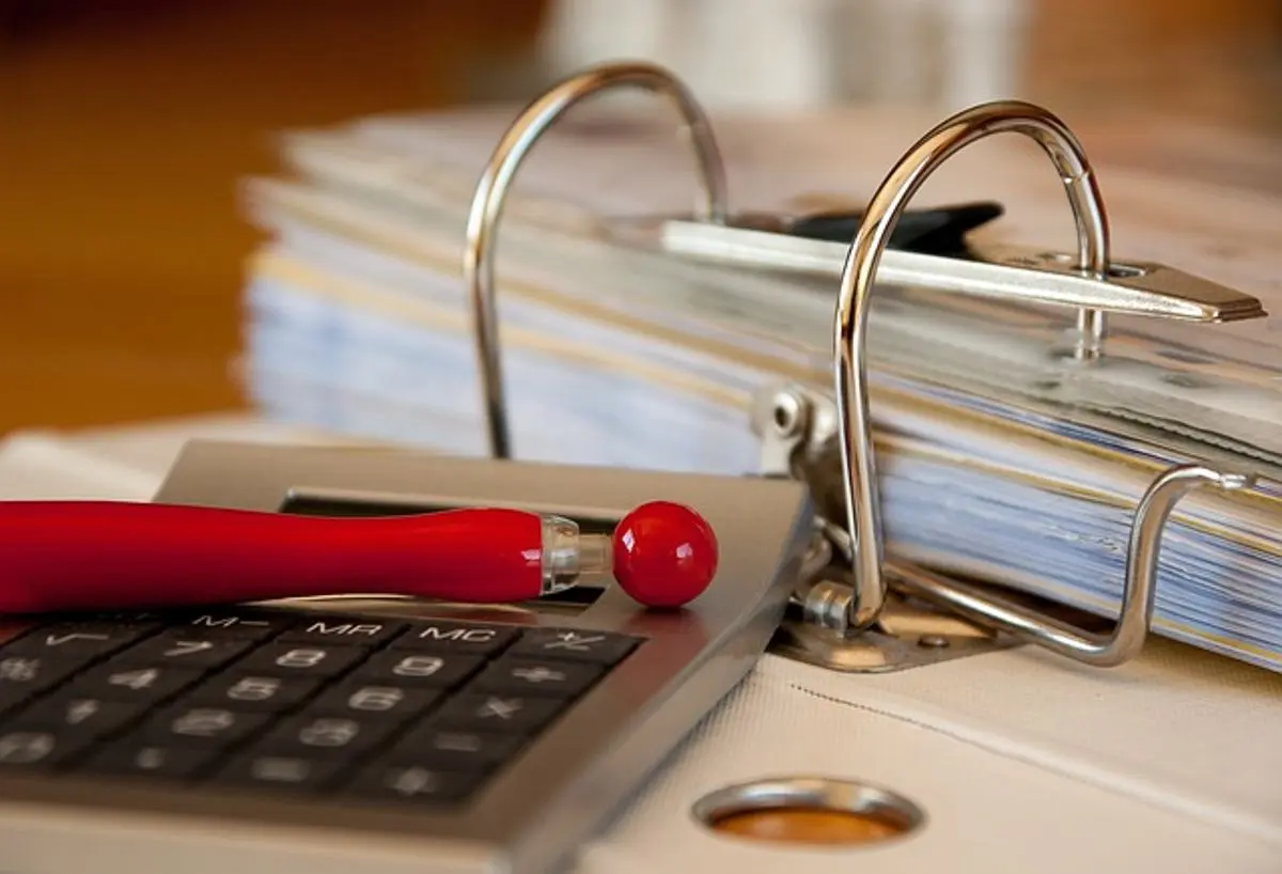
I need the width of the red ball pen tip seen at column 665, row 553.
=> Roughly 1.3 cm
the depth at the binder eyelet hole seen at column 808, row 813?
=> Roughly 34.2 cm
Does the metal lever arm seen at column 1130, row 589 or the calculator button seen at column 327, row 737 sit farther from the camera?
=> The metal lever arm
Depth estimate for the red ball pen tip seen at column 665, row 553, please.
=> Roughly 36.5 cm
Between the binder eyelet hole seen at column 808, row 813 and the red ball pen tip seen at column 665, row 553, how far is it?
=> Roughly 3.9 cm
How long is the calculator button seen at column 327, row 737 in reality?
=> Roughly 1.4 cm
